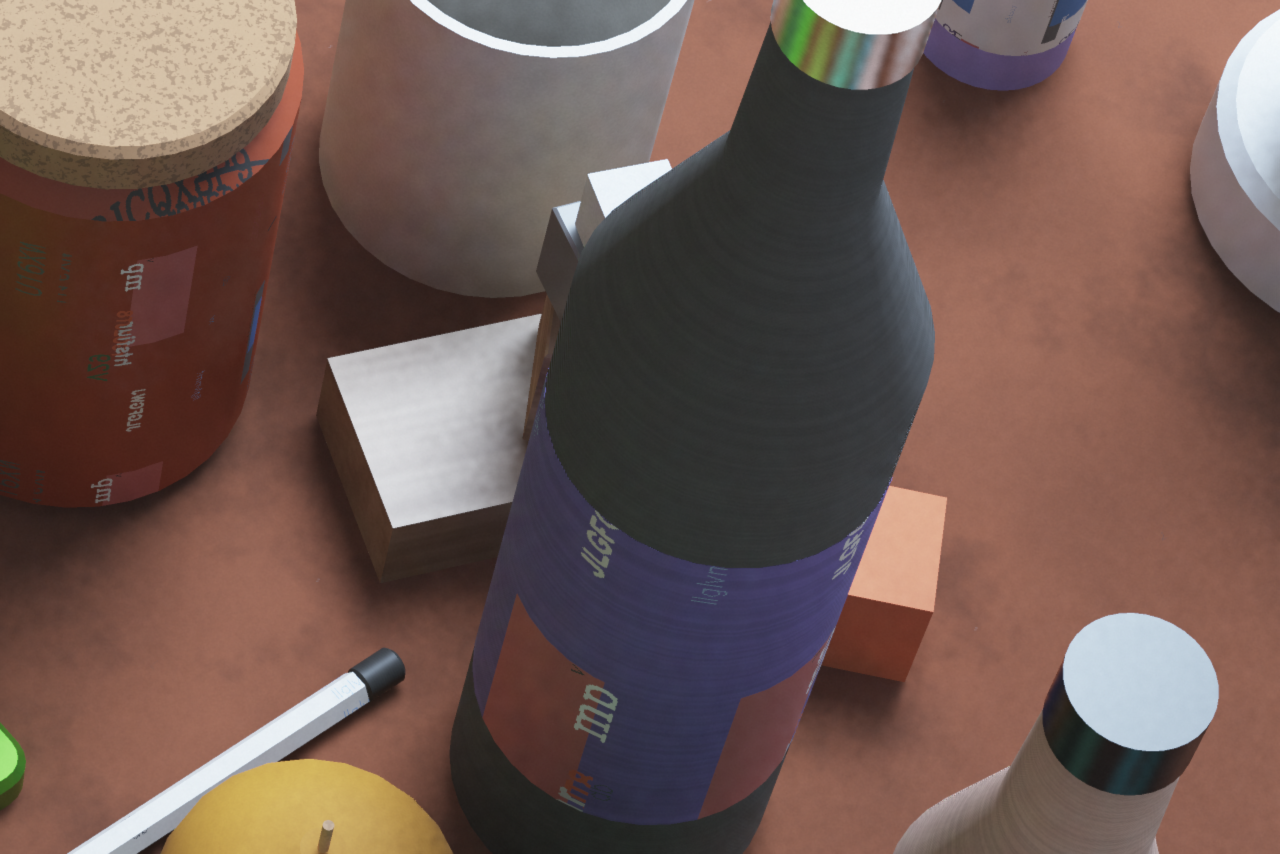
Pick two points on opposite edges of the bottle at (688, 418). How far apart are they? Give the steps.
True span ≈ 7.5 cm
Edge pixels: (545, 380), (892, 474)
Apparent span = √((892 − 545)² + (474 − 380)²) = 360 px
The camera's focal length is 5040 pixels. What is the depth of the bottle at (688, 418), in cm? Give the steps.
Depth = focal length × true span / apparent span = 5040 × 7.5 / 360 = 105.0 cm
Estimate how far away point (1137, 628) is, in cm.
95.3
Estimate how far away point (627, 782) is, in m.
1.117
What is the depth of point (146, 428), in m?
1.173
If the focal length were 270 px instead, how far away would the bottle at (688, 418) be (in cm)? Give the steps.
Depth = focal length × true span / apparent span = 270 × 7.5 / 360 = 5.6 cm
